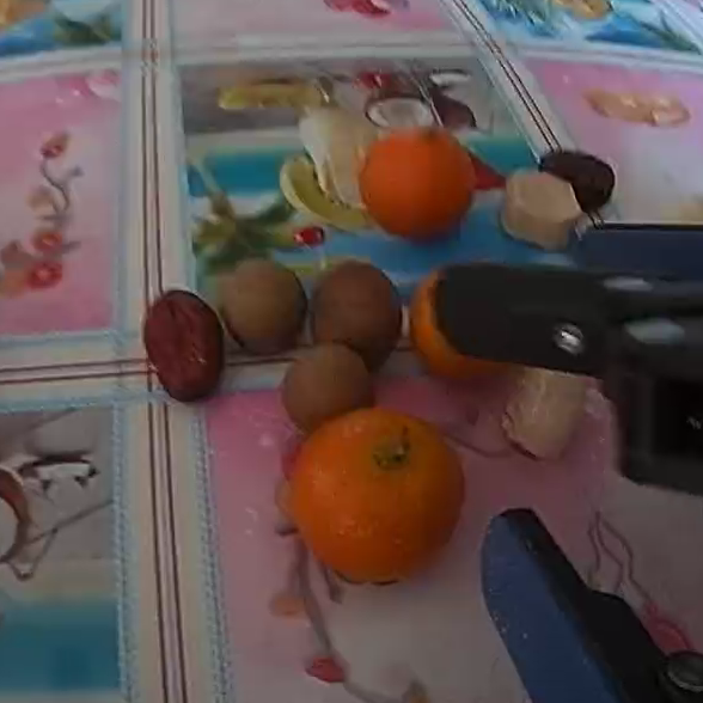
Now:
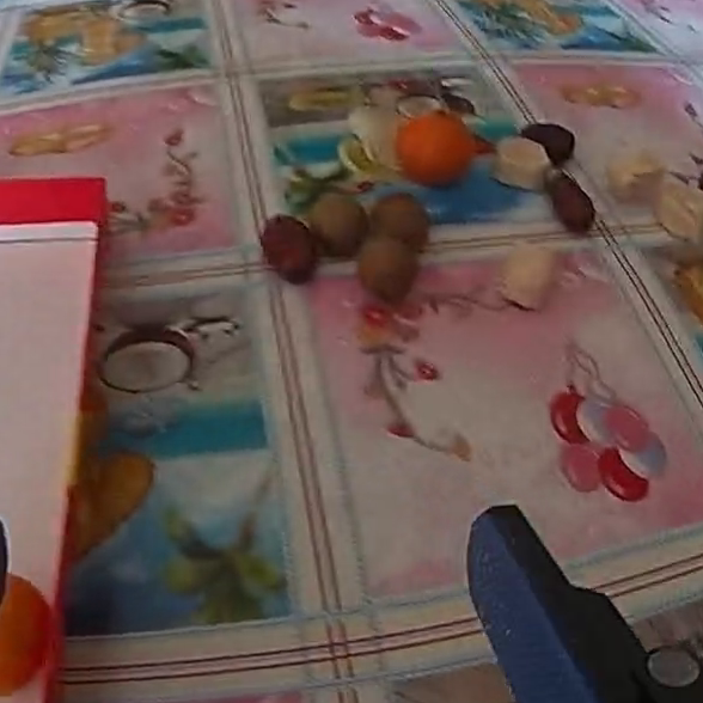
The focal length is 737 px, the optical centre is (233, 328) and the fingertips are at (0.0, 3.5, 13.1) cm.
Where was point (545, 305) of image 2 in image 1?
[564, 453]
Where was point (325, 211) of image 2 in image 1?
[242, 288]
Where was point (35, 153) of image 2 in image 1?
out of view
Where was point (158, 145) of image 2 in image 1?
[32, 157]
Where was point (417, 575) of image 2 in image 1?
out of view
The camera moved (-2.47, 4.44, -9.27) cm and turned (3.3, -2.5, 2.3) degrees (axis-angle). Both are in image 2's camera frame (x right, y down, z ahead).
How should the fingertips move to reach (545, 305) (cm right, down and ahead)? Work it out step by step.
In image 1: (564, 453)
Lens distortion: large, but it has little effect on this depth
Corrected for the turn = (564, 453) rotated by (-3.3, 2.5, -2.3) degrees = (613, 486)
Shift in y = 486 - 305 = 181 px
Pixels from centre = 486 - 328 = 158 px
Depth = (focal length * move down - pixels from centre * move ahead) / shift = (737 * 4.44 - 158 * (-9.27)) / 181 = (3272.28 - (-1464.66)) / 181 = 4736.94 / 181 = 26.2 cm
Right of the camera: about 11.8 cm
Down from the camera: about -0.9 cm
From the fingertips = (right, down, depth) - fingertips = (11.8, -0.9, 26.2) - (0.0, 3.5, 13.1) = (11.8, -4.4, 13.1) cm
Between the fingers? no
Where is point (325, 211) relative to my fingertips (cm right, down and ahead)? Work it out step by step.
In image 1: (242, 288)
Lens distortion: small
Corrected for the turn = (242, 288) rotated by (-3.3, 2.5, -2.3) degrees = (273, 329)
Shift in y = 329 - 211 = 118 px
Pixels from centre = 329 - 328 = 1 px
Depth = (focal length * move down - pixels from centre * move ahead) / shift = (737 * 4.44 - 1 * (-9.27)) / 118 = (3272.28 - (-9.27)) / 118 = 3281.55 / 118 = 27.8 cm
Right of the camera = (x - centre x) * depth / focal length = (325 - 233) * 27.8 / 737 = 3.5 cm
Down from the camera = (y - centre y) * depth / focal length = (211 - 328) * 27.8 / 737 = -4.4 cm
From the fingertips = (right, down, depth) - fingertips = (3.5, -4.4, 27.8) - (0.0, 3.5, 13.1) = (3.5, -7.9, 14.7) cm
Between the fingers? no
